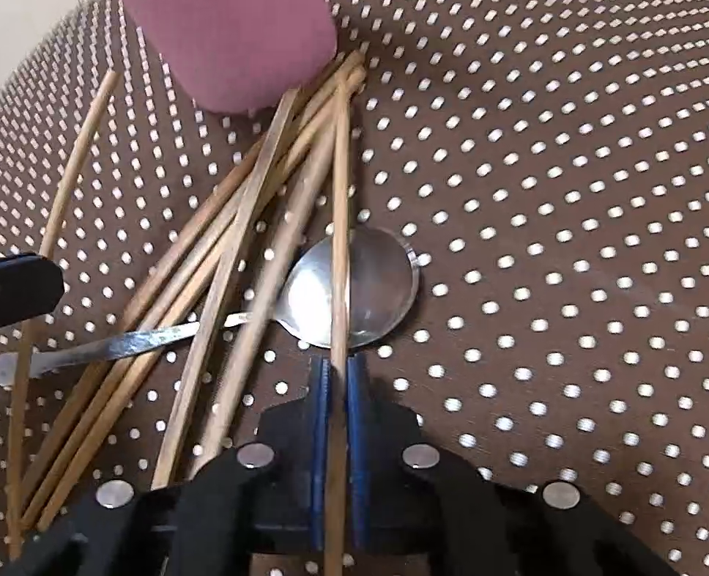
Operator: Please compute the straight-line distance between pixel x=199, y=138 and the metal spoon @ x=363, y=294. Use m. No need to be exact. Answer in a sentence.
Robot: In the real scene, pixel x=199, y=138 and the metal spoon @ x=363, y=294 are separated by 0.10 metres, point to point.
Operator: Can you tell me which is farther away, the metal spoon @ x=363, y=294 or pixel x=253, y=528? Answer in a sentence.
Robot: Between the metal spoon @ x=363, y=294 and pixel x=253, y=528, the one lying at greater depth is the metal spoon @ x=363, y=294.
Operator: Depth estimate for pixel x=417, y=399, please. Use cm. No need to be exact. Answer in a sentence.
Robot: Seen from the camera, pixel x=417, y=399 lies at a depth of 13 centimetres.
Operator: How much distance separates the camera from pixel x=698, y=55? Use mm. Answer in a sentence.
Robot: Looking through the camera, pixel x=698, y=55 is about 150 millimetres away.
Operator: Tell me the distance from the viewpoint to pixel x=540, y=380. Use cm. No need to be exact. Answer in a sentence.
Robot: Pixel x=540, y=380 is at a depth of 12 centimetres.
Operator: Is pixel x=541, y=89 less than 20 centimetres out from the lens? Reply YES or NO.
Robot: YES
